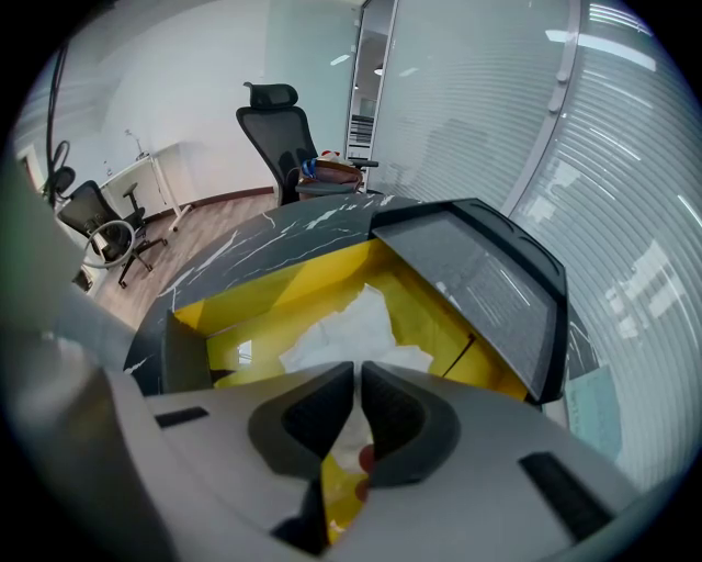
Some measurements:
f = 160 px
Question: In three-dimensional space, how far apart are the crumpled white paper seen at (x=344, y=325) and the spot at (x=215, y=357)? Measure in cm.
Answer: Roughly 11.9 cm in a straight line.

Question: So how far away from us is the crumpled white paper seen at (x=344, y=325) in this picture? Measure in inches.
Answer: About 5.1 in.

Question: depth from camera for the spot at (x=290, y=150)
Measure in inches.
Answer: About 26.8 in.

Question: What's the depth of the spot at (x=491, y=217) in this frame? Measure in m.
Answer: 0.196 m, roughly.

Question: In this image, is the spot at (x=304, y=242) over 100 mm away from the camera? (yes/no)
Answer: yes

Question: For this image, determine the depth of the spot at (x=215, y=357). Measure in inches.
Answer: I'd say 4.4 in.

